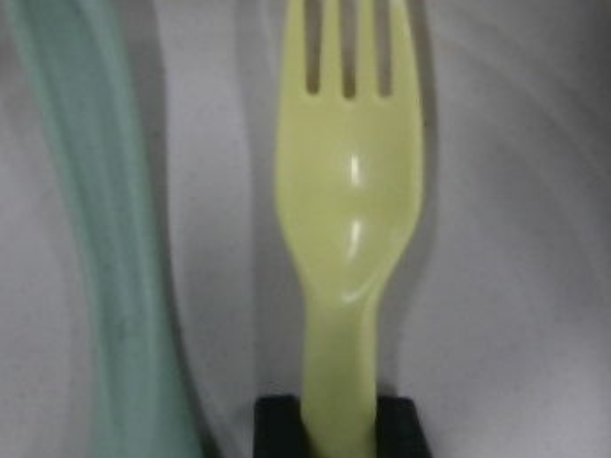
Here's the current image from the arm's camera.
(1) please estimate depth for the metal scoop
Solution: I don't see a metal scoop.
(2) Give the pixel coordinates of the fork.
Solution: (x=349, y=190)
